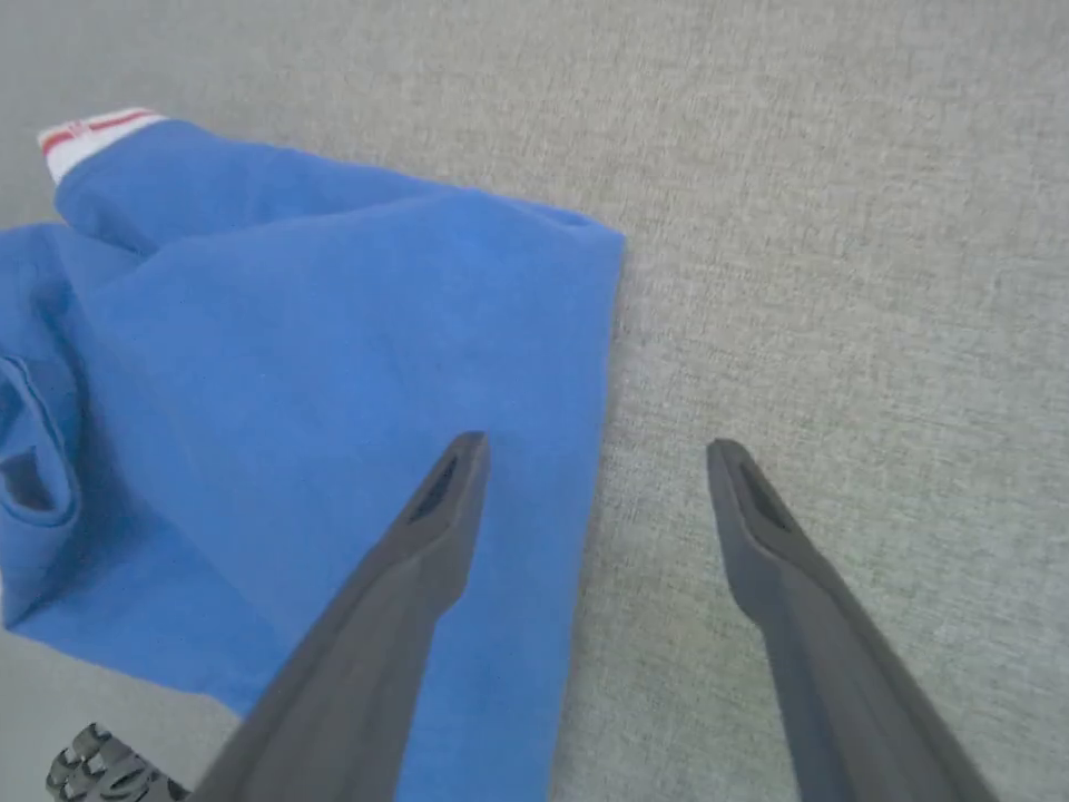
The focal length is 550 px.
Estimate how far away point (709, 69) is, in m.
0.158
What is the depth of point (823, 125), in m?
0.145
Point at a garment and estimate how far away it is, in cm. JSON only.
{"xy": [277, 313], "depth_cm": 14.4}
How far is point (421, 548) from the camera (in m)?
0.079
